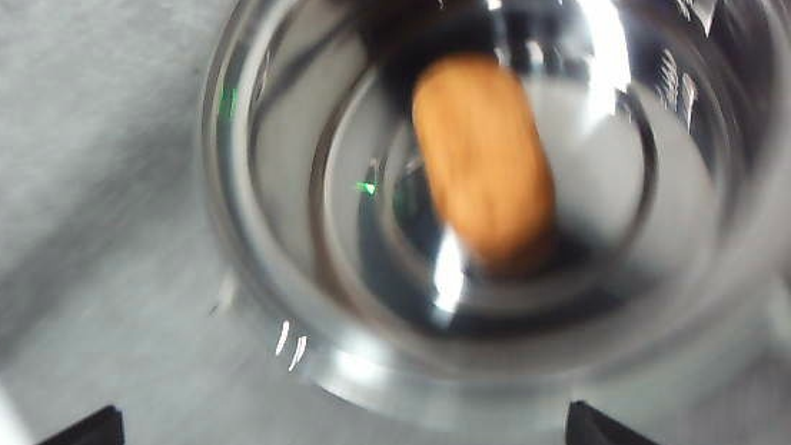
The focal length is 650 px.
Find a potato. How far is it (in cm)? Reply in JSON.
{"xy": [485, 165], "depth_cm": 26.6}
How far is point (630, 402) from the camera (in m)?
0.21
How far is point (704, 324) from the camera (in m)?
0.19
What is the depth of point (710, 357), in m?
0.20
